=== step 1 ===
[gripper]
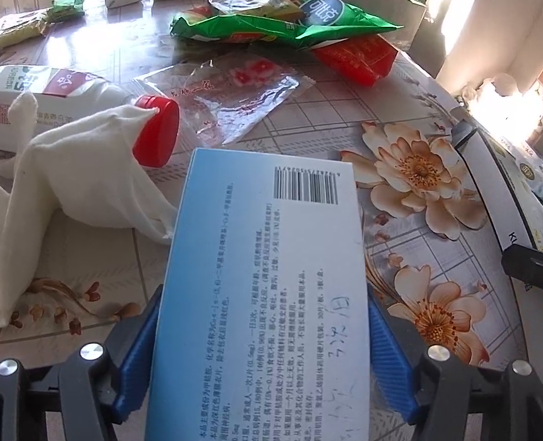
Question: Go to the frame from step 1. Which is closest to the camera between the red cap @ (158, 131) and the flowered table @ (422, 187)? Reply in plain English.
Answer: That would be the red cap.

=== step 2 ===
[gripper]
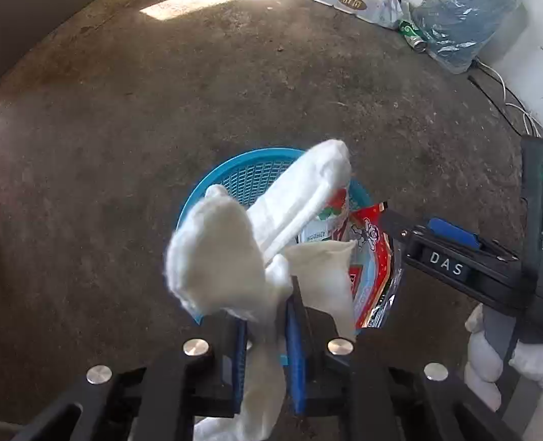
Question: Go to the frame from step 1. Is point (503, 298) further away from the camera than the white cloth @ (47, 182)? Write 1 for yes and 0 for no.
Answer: 1

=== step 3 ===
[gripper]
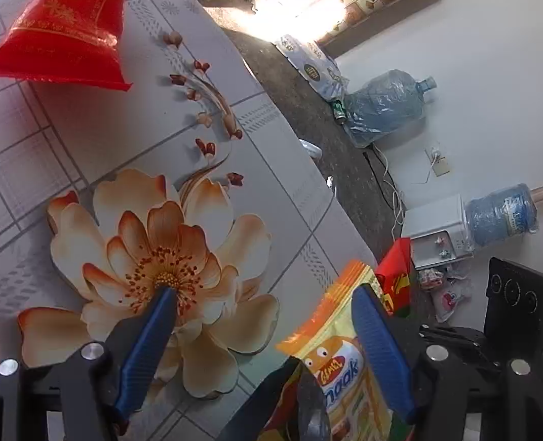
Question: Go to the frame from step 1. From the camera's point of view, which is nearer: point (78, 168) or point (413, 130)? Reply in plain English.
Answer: The nearer one is point (78, 168).

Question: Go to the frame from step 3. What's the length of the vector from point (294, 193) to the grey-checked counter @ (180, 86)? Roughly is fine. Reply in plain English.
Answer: The distance is about 10 centimetres.

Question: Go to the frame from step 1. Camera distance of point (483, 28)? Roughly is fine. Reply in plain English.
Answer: That's 93 centimetres.

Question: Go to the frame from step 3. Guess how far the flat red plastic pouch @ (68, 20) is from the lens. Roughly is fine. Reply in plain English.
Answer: Estimated at 9 centimetres.

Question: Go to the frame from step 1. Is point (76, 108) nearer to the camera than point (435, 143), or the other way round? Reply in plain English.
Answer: Pretty sure it's point (76, 108).

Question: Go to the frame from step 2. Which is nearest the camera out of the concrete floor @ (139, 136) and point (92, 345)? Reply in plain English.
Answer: Closer: point (92, 345)

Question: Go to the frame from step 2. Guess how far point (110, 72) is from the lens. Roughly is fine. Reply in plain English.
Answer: 60 centimetres, roughly.

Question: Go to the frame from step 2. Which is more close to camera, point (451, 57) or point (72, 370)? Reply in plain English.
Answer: Point (72, 370) sits closer.

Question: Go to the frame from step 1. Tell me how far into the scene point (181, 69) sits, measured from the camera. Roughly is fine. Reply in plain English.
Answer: Depth: 25 centimetres.

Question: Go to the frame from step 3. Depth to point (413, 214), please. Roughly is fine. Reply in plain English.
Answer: 166 centimetres from the camera.

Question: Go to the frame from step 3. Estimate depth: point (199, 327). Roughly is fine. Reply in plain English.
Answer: 14 centimetres from the camera.

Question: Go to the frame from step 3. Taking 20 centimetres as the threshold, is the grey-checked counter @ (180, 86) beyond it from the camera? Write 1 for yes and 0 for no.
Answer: 0

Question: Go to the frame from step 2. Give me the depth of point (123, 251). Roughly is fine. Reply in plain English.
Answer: About 51 centimetres from the camera.

